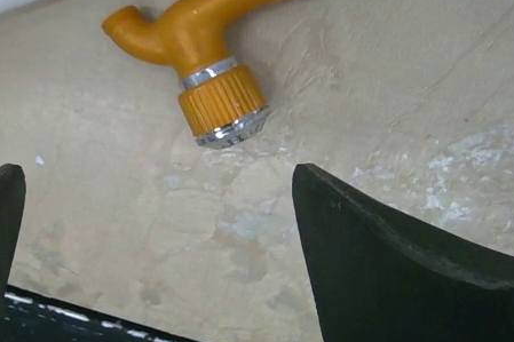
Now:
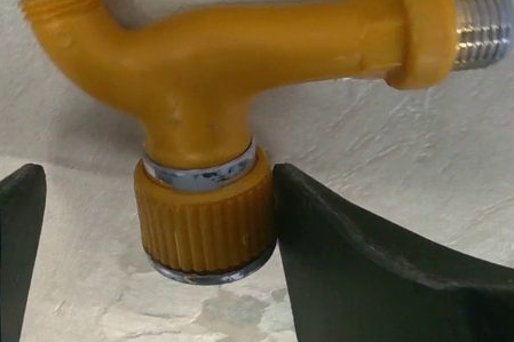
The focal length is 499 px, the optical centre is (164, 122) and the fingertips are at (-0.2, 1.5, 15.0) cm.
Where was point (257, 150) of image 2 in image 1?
[235, 59]
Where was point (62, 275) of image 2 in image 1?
[122, 195]
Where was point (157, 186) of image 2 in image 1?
[185, 92]
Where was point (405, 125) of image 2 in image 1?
[314, 62]
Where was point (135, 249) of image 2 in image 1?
[166, 171]
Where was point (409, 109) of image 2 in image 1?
[312, 50]
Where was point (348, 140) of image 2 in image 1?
[282, 75]
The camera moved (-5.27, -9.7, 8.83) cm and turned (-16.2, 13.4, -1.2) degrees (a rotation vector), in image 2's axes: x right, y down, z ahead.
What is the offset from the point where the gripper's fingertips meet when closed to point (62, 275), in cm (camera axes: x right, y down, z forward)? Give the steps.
In image 1: (122, 195)
Lens distortion: small
With the camera's turn undone = (122, 195) rotated by (16.2, -13.4, 1.2) degrees = (-1, 50)
Disparity in y = 50 - 275 = -225 px
Pixels from centre = 50 - 122 = -72 px
Depth = (focal length × move down - pixels from centre × move ahead) / disparity = (499 × (-9.7) - (-72) × 8.83) / (-225) = (-4840.3 - (-635.76)) / (-225) = -4204.54 / (-225) = 18.7 cm
Right of the camera = (x - centre x) × depth / focal length = (62 - 164) × 18.7 / 499 = -3.8 cm
Down from the camera = (y - centre y) × depth / focal length = (275 - 122) × 18.7 / 499 = 5.7 cm
From the fingertips = (right, down, depth) - fingertips = (-3.8, 5.7, 18.7) - (-0.2, 1.5, 15.0) = (-3.6, 4.2, 3.7) cm
If I closed now, would that point be between the fingertips? no
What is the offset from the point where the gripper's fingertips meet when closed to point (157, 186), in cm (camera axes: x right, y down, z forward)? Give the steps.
In image 1: (185, 92)
Lens distortion: small
With the camera's turn undone = (185, 92) rotated by (16.2, -13.4, 1.2) degrees = (66, -60)
Disparity in y = -60 - 186 = -246 px
Pixels from centre = -60 - 122 = -182 px
Depth = (focal length × move down - pixels from centre × move ahead) / disparity = (499 × (-9.7) - (-182) × 8.83) / (-246) = (-4840.3 - (-1607.06)) / (-246) = -3233.24 / (-246) = 13.1 cm
Right of the camera = (x - centre x) × depth / focal length = (157 - 164) × 13.1 / 499 = -0.2 cm
Down from the camera = (y - centre y) × depth / focal length = (186 - 122) × 13.1 / 499 = 1.7 cm
From the fingertips = (right, down, depth) - fingertips = (-0.2, 1.7, 13.1) - (-0.2, 1.5, 15.0) = (0.0, 0.2, -1.9) cm
If I closed now, would that point be between the fingertips? maybe
